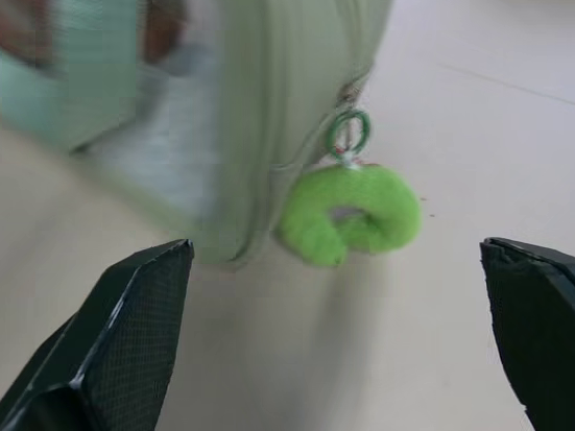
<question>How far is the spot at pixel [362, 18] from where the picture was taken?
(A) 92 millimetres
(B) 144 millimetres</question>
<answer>(B) 144 millimetres</answer>
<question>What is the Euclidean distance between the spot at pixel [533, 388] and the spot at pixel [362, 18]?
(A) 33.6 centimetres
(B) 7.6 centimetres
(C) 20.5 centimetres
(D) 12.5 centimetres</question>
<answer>(D) 12.5 centimetres</answer>
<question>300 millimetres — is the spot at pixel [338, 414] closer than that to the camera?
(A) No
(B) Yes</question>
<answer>(B) Yes</answer>
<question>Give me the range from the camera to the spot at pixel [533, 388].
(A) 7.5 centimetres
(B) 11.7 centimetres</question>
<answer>(A) 7.5 centimetres</answer>
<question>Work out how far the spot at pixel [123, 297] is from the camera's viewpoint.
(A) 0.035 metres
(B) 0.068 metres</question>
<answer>(B) 0.068 metres</answer>
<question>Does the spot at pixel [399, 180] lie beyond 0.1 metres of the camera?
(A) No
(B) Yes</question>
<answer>(B) Yes</answer>
